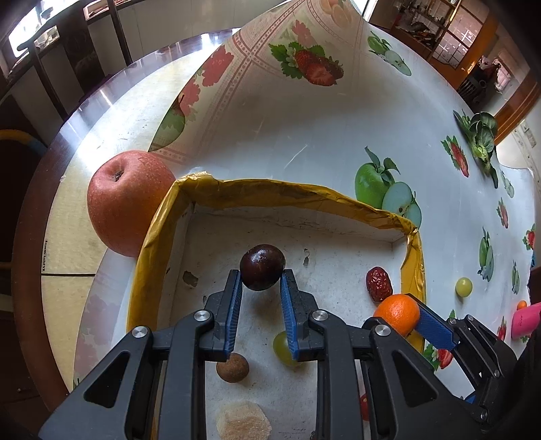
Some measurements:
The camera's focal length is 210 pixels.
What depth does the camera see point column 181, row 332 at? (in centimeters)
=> Close to 6.8 centimeters.
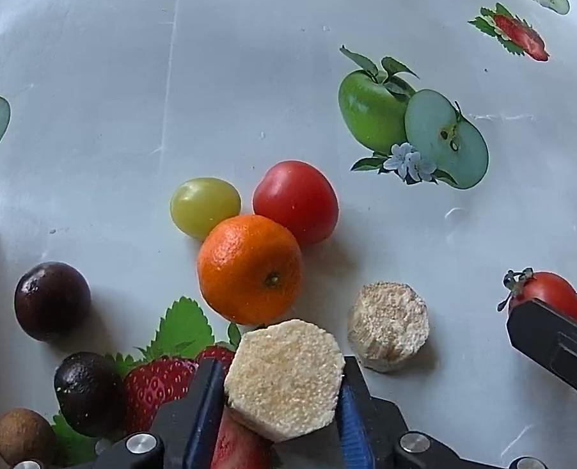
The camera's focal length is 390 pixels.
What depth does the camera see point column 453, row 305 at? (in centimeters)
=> Close to 15.7 centimeters.
